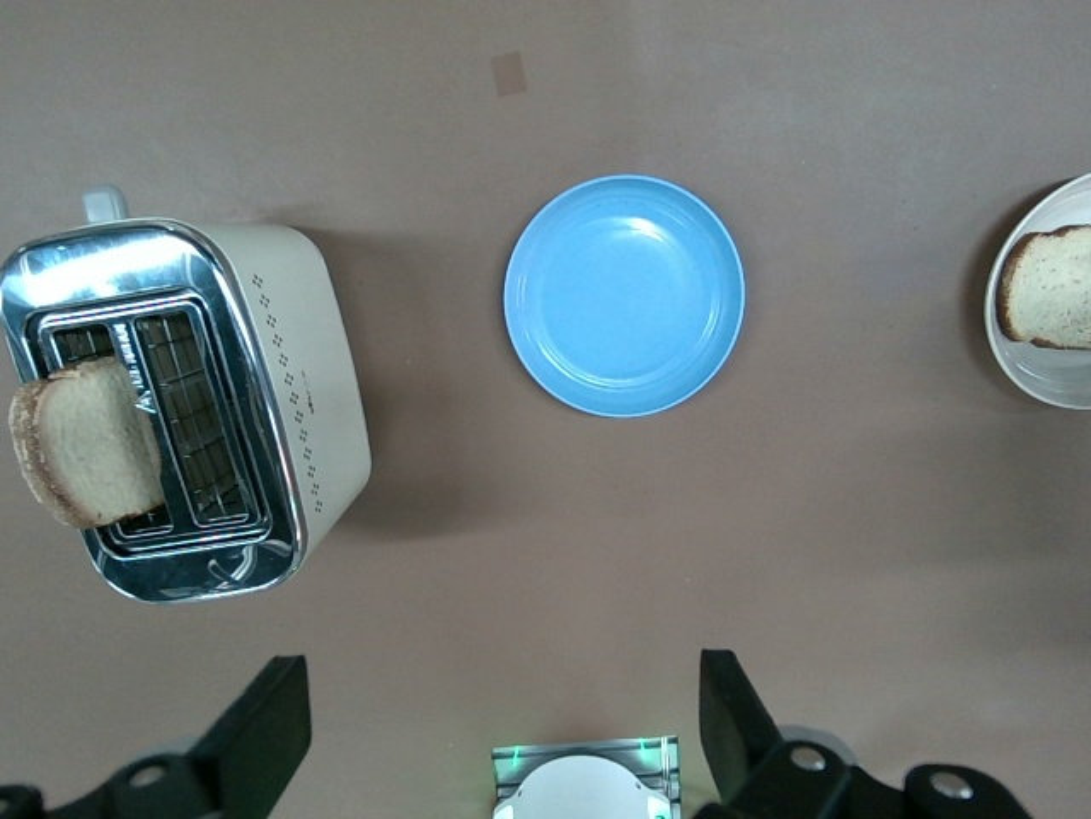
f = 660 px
**Point to the toaster, then give the depth in inches.**
<307, 410>, 18.1 in

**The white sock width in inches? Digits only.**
not in the image

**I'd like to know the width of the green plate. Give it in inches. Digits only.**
not in the image

**Ignore everything else; how wide is the blue plate in inches? Digits only.**
7.8

